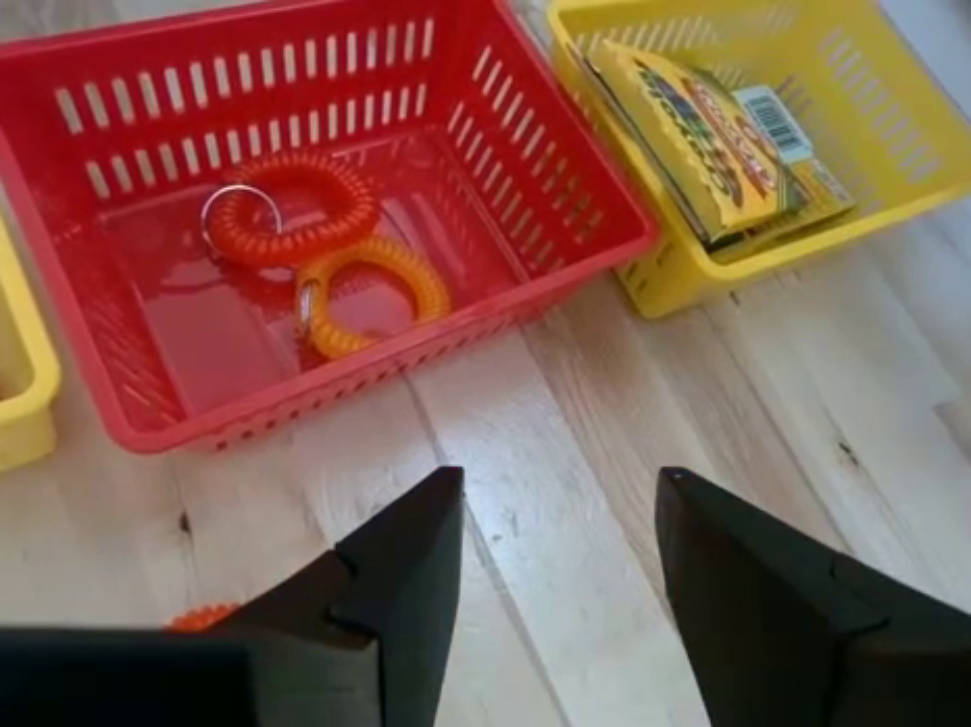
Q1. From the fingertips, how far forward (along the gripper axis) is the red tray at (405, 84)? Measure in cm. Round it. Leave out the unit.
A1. 17

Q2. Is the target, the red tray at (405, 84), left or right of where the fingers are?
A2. left

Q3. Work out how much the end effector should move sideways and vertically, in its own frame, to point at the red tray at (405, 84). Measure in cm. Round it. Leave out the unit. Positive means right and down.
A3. (-4, -7)

